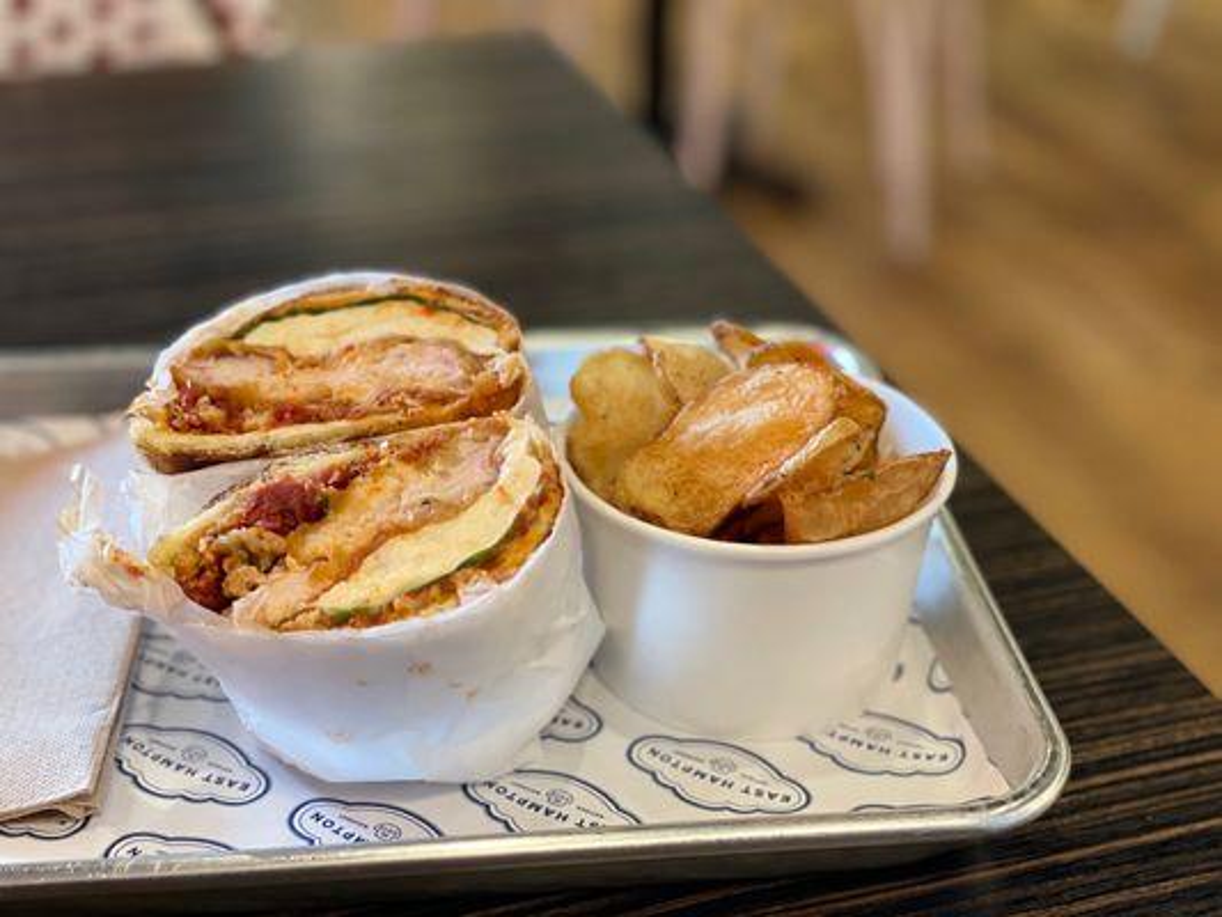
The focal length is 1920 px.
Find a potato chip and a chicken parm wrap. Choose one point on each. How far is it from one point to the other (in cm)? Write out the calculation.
Potato chip: at (725, 445), depth: about 47.2 cm
Chicken parm wrap: at (370, 530), depth: about 46.6 cm
Gap in the image plane: about 8.9 cm
Depth gap = 47.2 - 46.6 = 0.6 cm
Total distance = sqrt(gap in the image plane^2 + depth gap^2) = sqrt(8.9^2 + 0.6^2) = 8.9 cm
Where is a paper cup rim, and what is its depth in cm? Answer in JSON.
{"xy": [778, 551], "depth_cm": 45.8}
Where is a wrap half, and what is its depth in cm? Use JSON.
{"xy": [372, 599], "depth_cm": 44.7}
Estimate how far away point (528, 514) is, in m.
0.457
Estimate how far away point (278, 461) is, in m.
0.482
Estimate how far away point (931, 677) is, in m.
0.520
